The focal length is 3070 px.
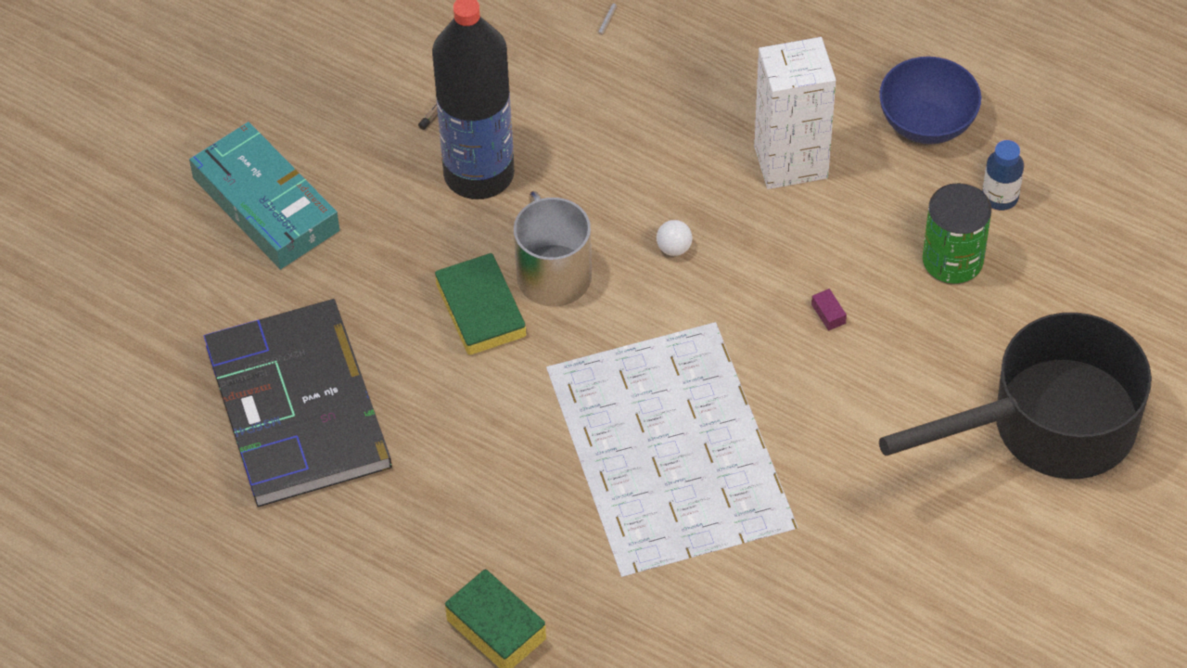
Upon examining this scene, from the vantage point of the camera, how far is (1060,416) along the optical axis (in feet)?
11.668

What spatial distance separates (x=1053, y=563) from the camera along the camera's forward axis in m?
3.451

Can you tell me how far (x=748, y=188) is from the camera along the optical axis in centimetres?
375.3

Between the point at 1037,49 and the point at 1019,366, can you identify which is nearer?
the point at 1019,366

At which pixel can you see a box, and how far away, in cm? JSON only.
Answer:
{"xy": [264, 195], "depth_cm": 370.8}

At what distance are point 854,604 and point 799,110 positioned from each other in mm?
606

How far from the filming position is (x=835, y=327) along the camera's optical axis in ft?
11.924

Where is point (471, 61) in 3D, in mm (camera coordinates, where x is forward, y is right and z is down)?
(3548, -141, -315)

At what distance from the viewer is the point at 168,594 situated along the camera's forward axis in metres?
3.446

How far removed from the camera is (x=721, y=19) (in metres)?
3.905

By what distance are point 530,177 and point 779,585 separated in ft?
2.111

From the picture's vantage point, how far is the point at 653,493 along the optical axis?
11.518 ft

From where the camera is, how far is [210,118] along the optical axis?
12.559ft

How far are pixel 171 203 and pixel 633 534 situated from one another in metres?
0.736

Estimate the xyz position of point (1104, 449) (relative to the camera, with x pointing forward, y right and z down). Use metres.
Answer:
(3.467, 0.578, 0.131)

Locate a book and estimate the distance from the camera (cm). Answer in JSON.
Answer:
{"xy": [297, 403], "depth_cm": 355.9}

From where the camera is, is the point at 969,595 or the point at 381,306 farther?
the point at 381,306

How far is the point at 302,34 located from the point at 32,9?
1.155 feet

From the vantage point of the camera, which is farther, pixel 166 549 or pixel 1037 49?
pixel 1037 49
